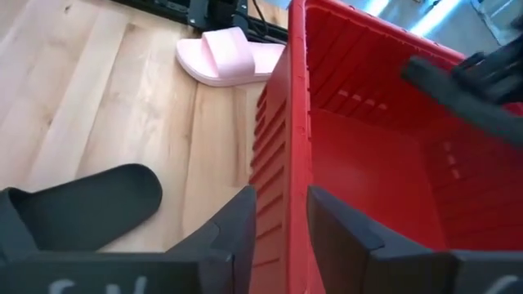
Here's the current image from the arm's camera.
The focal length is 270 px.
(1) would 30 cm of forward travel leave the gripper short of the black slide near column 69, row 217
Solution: nope
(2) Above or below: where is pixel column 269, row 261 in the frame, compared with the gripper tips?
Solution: below
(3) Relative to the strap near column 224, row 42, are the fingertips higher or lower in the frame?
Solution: lower
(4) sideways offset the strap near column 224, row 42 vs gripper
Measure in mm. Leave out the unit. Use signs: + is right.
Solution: -75
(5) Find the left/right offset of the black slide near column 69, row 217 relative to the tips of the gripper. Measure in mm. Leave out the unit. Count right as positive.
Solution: -223
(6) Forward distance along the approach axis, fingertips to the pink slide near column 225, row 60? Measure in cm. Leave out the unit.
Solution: 39.1
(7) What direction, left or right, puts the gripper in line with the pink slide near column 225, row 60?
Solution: left
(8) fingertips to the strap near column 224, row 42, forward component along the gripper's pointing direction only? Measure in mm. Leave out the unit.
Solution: 413
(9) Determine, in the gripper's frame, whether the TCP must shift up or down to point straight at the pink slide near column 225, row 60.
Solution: up
